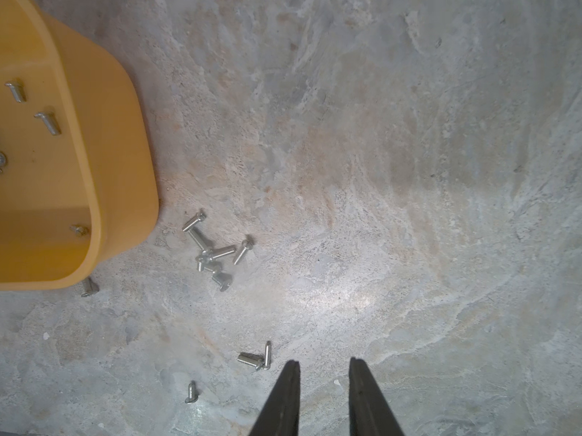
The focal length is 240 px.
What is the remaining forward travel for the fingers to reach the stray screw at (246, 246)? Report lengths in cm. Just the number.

11

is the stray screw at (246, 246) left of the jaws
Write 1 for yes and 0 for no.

1

